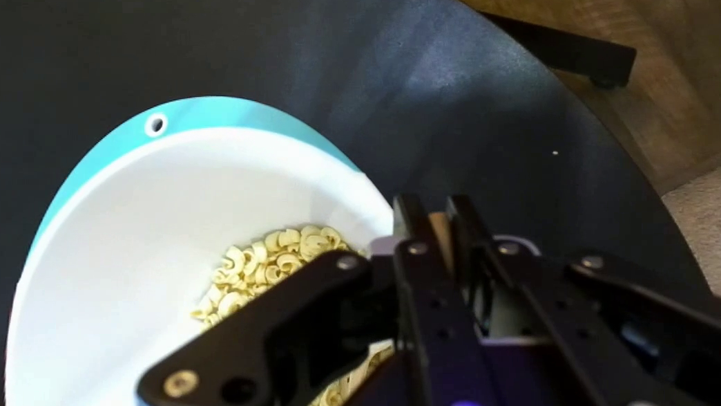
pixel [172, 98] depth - 20 inches
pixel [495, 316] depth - 5 inches
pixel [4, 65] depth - 22 inches
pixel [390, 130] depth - 18 inches
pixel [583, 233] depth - 16 inches
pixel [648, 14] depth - 44 inches
